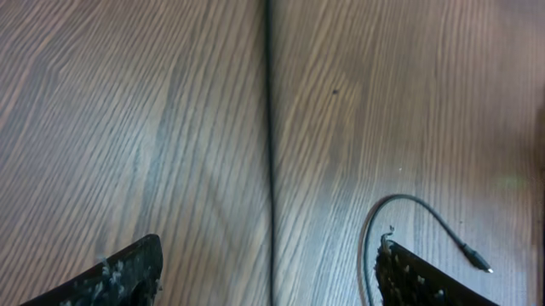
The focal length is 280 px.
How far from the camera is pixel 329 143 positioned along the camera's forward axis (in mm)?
293

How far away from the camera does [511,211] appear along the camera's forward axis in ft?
1.135

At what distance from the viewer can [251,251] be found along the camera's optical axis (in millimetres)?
251

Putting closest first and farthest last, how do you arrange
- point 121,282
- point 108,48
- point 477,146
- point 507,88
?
point 121,282
point 108,48
point 477,146
point 507,88

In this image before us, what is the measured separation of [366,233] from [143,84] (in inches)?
10.30

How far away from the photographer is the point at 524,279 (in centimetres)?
33.2

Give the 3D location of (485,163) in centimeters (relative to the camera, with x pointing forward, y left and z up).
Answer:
(34.9, -27.0, -1.3)

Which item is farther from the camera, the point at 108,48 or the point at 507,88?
the point at 507,88

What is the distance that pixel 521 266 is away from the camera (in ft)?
1.096

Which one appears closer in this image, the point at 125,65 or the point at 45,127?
the point at 45,127

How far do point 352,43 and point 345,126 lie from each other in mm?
103

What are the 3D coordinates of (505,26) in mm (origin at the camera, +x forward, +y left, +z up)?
(408, -345, 189)

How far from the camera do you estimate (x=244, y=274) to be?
0.246 m

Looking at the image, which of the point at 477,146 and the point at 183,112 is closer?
the point at 183,112

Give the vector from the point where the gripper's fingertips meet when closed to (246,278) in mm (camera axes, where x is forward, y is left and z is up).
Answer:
(150, 23, -78)

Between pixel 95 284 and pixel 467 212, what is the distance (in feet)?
1.250

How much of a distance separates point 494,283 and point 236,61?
38.4 centimetres

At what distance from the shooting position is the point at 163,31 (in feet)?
0.868

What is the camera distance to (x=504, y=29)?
0.407m

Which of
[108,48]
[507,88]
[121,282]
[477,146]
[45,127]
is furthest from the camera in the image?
[507,88]

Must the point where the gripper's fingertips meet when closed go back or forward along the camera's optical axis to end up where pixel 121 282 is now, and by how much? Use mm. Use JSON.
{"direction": "back", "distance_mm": 24}

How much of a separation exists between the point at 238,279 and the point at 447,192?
0.845 feet

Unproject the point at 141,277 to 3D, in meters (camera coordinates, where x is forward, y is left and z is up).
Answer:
(0.081, 0.039, -0.037)

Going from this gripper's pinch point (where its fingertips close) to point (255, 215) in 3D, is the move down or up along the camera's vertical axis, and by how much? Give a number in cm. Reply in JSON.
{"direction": "down", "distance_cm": 2.4}

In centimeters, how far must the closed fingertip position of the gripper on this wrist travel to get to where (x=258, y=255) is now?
16.8

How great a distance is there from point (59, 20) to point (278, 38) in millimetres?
202

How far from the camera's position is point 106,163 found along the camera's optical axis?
0.231 metres
